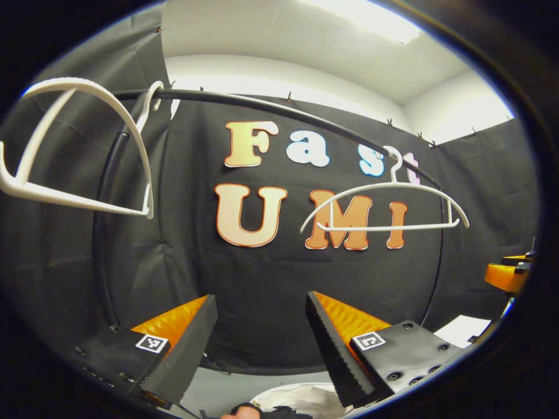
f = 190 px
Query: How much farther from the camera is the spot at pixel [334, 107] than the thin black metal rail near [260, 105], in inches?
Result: 31 inches
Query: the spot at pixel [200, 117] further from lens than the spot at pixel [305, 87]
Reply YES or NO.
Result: NO
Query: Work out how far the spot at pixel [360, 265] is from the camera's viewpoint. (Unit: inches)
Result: 33 inches
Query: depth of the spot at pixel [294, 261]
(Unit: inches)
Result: 32 inches
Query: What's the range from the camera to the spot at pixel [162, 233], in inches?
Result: 28 inches
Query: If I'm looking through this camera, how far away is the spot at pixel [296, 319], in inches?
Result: 30 inches
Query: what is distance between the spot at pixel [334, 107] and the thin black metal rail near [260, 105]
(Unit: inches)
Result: 41 inches
